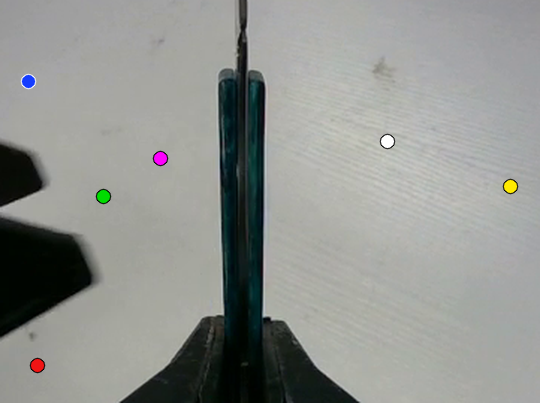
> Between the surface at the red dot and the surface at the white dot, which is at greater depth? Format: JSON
{"estimate": "surface at the red dot"}
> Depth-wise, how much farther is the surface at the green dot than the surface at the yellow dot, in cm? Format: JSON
{"estimate_cm": 11.7}
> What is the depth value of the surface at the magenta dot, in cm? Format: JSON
{"estimate_cm": 47.2}
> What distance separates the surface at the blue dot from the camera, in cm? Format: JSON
{"estimate_cm": 54.9}
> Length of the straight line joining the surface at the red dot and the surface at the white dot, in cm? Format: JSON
{"estimate_cm": 33.5}
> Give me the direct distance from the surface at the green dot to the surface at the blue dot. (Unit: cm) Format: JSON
{"estimate_cm": 15.3}
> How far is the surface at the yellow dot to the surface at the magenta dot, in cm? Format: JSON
{"estimate_cm": 25.8}
